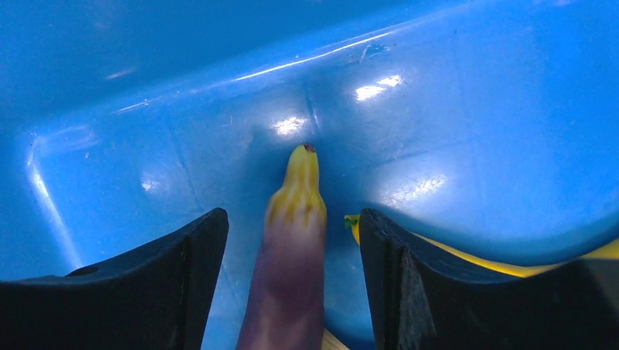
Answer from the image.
> Tell me how far the end effector's fingertips are from the purple eggplant at (289, 278). (Unit: centimetres) Answer in JSON.
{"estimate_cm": 2.9}
